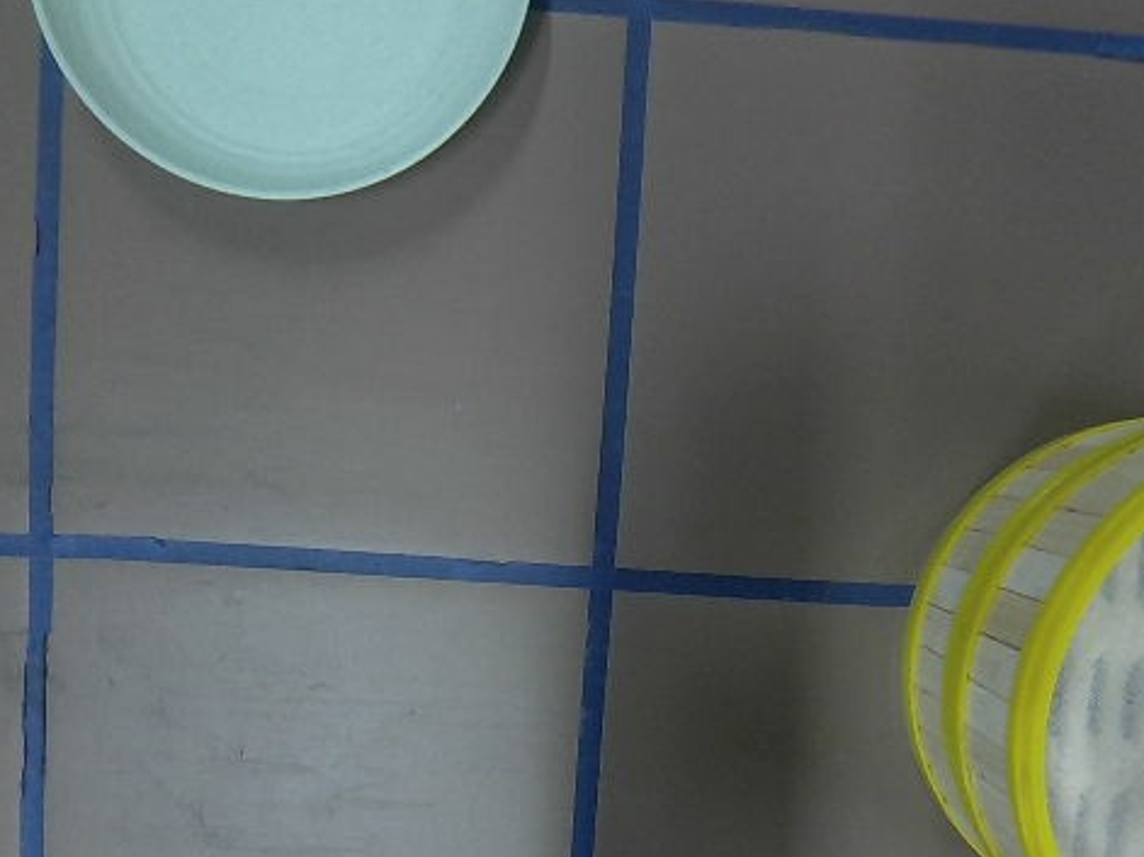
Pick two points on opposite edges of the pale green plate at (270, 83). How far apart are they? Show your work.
True size ≈ 16.6 cm
Opposite edges: (71, 83), (494, 83)
Size in the image = 494 − 71 = 423 px
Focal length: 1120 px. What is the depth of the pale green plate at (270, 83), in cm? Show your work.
Depth = focal length × true size / size in the image = 1120 × 16.6 / 423 = 44.0 cm
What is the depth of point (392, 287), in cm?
47.4
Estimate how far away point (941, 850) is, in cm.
50.1
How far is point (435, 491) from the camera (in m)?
0.482
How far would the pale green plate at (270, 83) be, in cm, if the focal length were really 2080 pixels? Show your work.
Depth = focal length × true size / size in the image = 2080 × 16.6 / 423 = 81.6 cm
